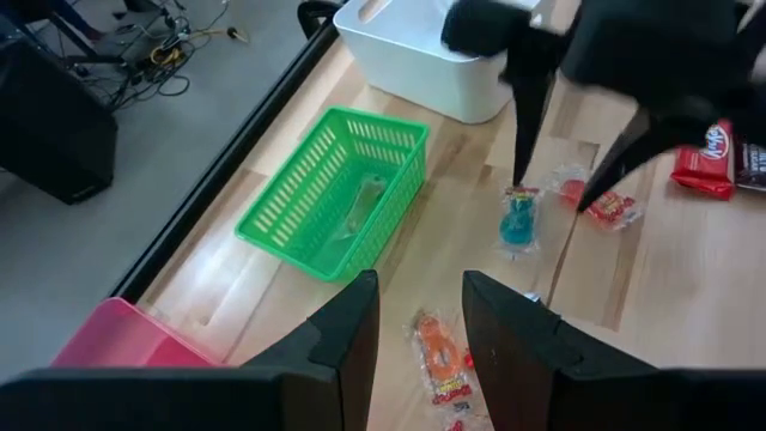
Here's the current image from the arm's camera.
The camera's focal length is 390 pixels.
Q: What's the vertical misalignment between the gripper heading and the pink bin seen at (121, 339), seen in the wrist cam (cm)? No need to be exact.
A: down: 15
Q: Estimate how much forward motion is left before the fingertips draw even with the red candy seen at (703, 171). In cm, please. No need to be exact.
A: 18
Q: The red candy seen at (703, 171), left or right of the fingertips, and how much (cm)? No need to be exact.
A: right: 22
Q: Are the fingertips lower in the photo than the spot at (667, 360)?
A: No
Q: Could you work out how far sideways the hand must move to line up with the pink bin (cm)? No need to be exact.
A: left: 24
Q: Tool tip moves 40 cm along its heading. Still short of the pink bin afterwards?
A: No
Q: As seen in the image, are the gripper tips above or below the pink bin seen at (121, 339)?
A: Above
